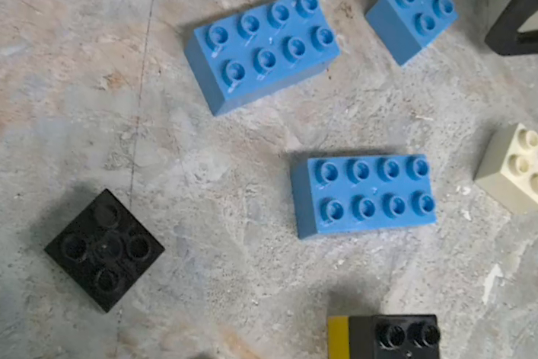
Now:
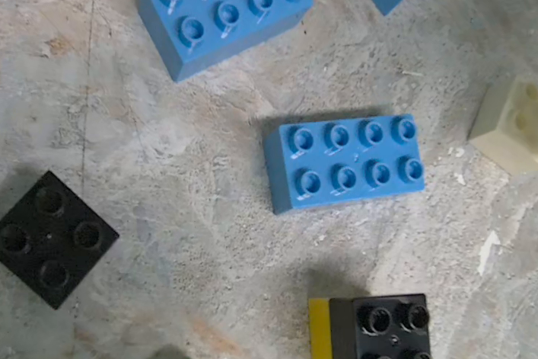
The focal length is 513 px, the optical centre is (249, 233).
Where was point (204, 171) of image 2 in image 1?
[237, 197]
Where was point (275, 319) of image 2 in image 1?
[296, 335]
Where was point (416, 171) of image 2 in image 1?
[428, 205]
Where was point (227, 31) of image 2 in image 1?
[265, 74]
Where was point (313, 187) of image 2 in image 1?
[337, 215]
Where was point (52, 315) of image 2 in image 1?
[98, 319]
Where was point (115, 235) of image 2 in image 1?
[161, 249]
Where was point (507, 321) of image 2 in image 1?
[508, 348]
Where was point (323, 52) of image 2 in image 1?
[345, 95]
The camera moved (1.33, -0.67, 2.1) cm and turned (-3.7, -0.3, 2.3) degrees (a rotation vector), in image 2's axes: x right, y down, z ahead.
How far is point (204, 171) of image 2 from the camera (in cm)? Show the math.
Same point in image 1: (237, 197)
Lens distortion: small
Corrected for the turn = (237, 197) rotated by (3.7, 0.3, -2.3) degrees = (238, 164)
Disparity in x = 238 - 204 = 34 px
Pixels from centre = 238 - 249 = -11 px
Depth = (focal length * move right - pixels from centre * move ahead) / disparity = (513 * 1.33 - (-11) * 2.1) / 34 = (682.29 - (-23.1)) / 34 = 705.39 / 34 = 20.7 cm
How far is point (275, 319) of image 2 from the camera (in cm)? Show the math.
Same point in image 1: (296, 335)
Lens distortion: small, but non-square pixels can throw off triangulation
Depth by eye ≈ 21.3 cm
